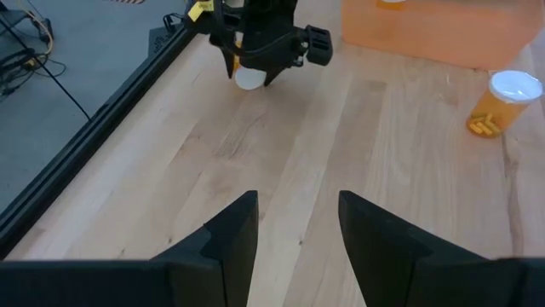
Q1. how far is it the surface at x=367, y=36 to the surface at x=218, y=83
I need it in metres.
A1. 0.240 m

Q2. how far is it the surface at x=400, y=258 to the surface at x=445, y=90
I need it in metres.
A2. 0.388 m

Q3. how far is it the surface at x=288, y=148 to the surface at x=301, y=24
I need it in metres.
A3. 0.274 m

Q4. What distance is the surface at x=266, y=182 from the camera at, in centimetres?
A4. 32.0 cm

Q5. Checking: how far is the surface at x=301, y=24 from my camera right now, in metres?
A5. 0.494 m

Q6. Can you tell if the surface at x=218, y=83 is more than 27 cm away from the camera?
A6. yes

